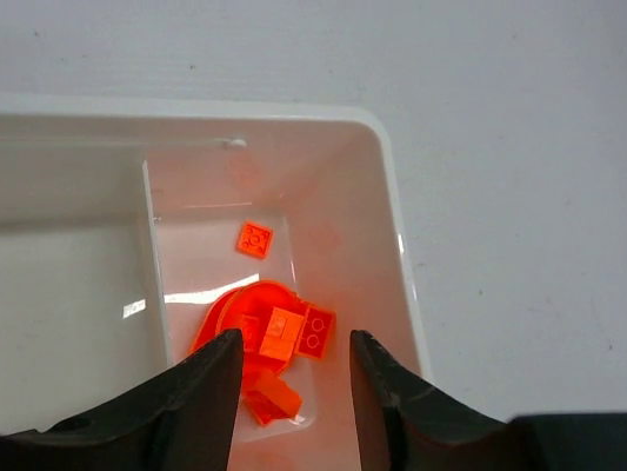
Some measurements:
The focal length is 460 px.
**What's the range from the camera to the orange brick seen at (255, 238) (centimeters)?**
About 24.7 centimeters.

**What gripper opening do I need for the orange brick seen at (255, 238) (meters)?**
About 0.016 meters.

